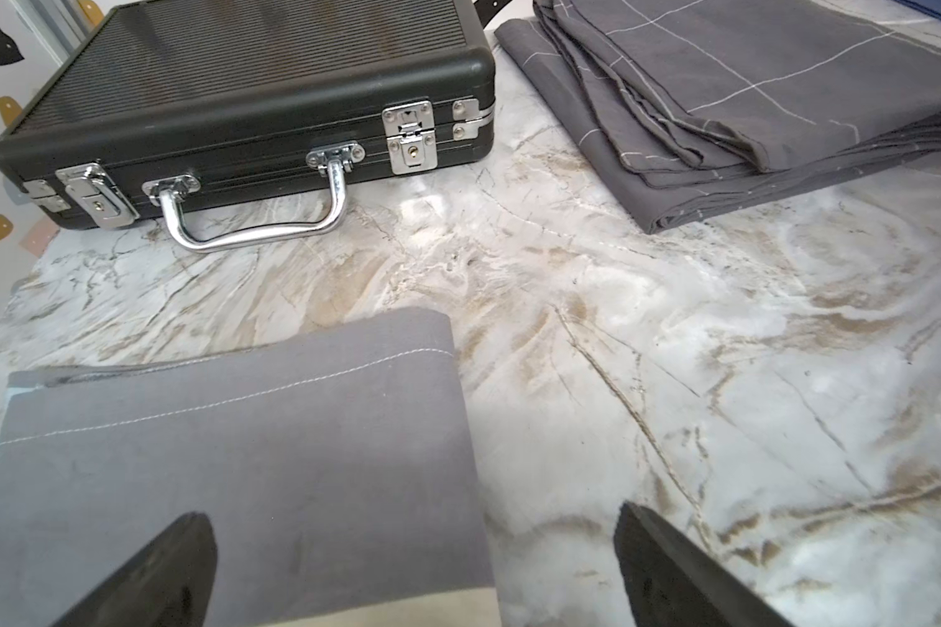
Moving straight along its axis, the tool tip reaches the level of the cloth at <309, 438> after 0.069 m.
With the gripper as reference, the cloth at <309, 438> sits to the left.
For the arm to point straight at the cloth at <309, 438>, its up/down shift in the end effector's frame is 0.045 m down.
